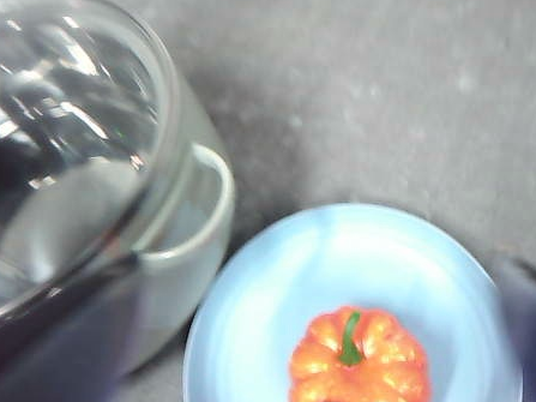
Suppose the image is cut in two down the middle and only the left piece is saved. Is the pumpkin in the saved piece? -> No
To turn away from the pumpkin, should the wrist camera pan left or right? -> Left
